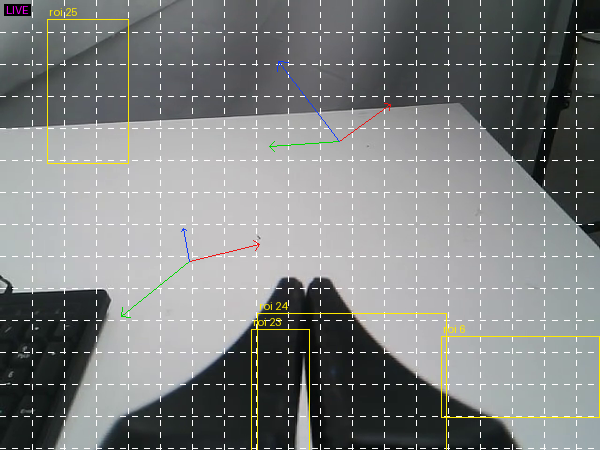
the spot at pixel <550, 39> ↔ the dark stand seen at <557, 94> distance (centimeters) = 9.0
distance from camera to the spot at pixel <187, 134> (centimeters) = 58.2
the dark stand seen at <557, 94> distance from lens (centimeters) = 79.1
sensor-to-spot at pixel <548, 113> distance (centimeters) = 81.3
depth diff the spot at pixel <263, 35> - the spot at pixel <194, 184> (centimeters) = 25.5
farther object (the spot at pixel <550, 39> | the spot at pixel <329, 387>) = spot at pixel <550, 39>
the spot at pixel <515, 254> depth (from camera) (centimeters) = 38.0
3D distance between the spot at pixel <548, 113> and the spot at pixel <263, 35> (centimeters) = 50.9
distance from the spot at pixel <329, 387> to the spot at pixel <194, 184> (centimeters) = 43.2
